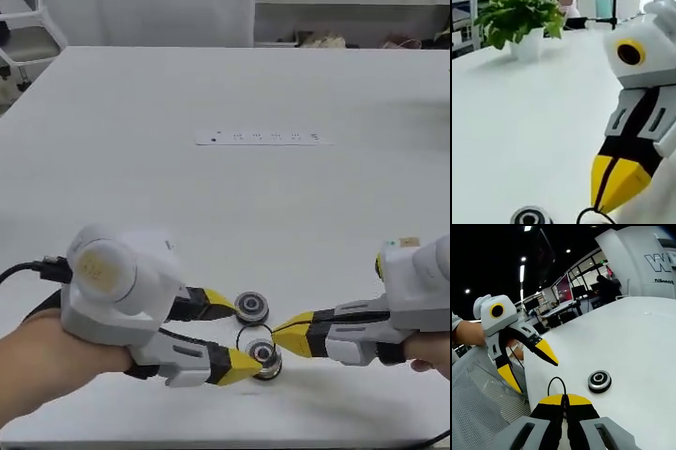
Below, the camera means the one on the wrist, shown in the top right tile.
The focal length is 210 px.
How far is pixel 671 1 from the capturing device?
0.15 metres

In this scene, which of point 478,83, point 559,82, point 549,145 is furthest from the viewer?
point 478,83

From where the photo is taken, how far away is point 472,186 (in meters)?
0.26

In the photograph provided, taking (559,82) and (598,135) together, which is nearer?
(598,135)

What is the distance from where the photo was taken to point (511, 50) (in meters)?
0.85

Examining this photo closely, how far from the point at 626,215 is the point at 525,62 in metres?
0.72

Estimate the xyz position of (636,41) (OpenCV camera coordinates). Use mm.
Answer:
(58, -61, 163)

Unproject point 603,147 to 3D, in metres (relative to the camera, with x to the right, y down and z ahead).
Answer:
(0.036, 0.032, 0.187)

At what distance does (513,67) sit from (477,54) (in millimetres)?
527

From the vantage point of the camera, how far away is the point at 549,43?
1195 mm

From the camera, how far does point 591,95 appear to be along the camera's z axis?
48.4 centimetres

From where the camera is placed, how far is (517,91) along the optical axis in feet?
1.77

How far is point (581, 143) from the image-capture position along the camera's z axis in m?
0.32

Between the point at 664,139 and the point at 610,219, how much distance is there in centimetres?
10.2

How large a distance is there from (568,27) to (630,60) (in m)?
1.83

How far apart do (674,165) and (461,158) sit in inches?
12.87

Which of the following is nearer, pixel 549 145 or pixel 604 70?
pixel 549 145

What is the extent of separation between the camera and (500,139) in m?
0.35

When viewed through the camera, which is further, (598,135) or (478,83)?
(478,83)

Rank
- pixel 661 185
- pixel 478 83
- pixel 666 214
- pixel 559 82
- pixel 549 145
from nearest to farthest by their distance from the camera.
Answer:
pixel 666 214, pixel 661 185, pixel 549 145, pixel 559 82, pixel 478 83

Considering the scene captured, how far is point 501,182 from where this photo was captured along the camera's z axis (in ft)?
0.85

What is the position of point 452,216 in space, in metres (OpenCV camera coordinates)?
(-0.146, 0.119, 0.211)

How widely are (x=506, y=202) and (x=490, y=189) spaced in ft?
0.11
